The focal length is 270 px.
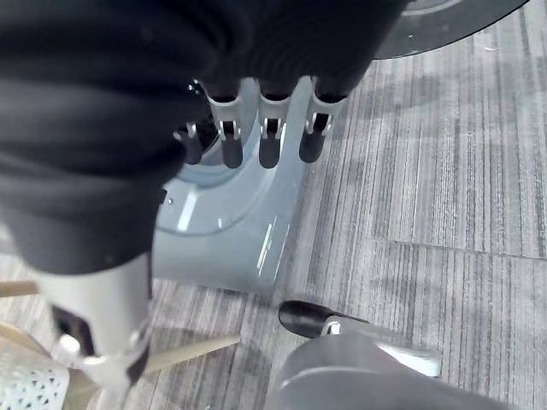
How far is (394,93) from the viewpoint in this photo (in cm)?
64.2

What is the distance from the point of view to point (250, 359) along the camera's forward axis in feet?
1.927

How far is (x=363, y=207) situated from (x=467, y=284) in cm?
23.1

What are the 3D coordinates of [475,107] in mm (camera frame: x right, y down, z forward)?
(441, -240, 567)

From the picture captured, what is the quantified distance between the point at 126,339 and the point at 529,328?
1.989ft

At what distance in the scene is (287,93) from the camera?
0.136 meters

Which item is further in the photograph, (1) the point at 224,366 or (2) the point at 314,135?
(1) the point at 224,366

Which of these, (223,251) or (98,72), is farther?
(223,251)

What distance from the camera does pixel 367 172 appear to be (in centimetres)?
60.4

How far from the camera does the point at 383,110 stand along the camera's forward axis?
0.638m

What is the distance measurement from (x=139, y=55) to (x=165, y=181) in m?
0.029

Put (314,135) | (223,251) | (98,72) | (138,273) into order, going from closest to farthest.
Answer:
1. (98,72)
2. (138,273)
3. (314,135)
4. (223,251)

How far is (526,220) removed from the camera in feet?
1.575

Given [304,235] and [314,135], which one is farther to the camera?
[304,235]

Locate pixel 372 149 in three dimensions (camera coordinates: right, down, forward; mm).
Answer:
(240, -162, 616)

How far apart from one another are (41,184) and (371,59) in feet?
0.292

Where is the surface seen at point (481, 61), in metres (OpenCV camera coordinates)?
(0.475, -0.352, 0.592)

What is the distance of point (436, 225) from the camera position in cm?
52.7

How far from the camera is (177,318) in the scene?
0.687 meters

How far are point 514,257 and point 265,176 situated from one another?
46.7 centimetres

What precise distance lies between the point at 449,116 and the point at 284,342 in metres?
0.600

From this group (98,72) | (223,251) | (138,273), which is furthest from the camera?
(223,251)

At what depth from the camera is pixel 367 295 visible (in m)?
0.532
